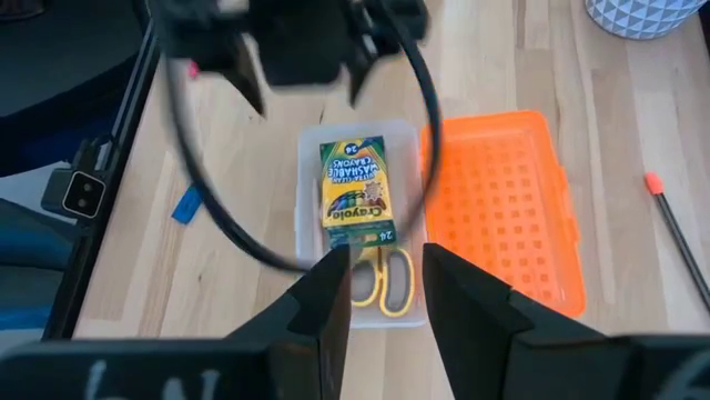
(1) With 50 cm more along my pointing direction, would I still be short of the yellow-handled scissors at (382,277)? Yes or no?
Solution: No
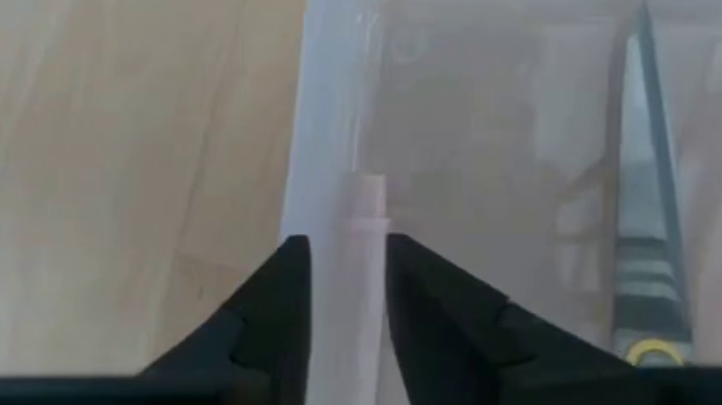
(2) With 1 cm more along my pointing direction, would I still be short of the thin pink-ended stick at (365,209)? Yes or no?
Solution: Yes
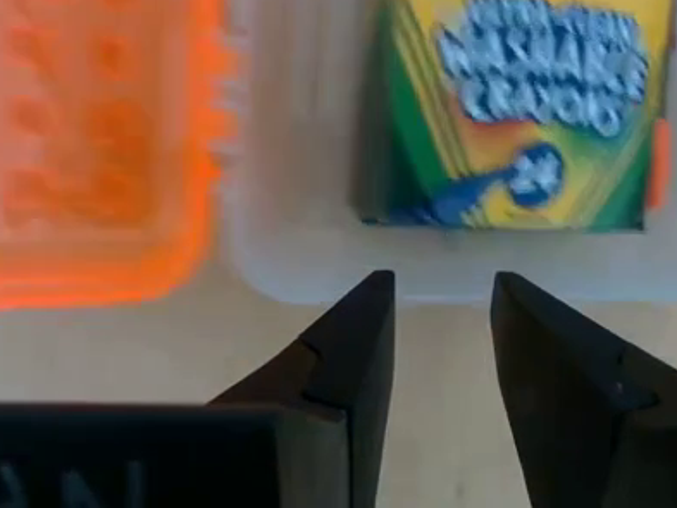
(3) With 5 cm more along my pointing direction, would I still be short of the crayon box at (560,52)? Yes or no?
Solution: No
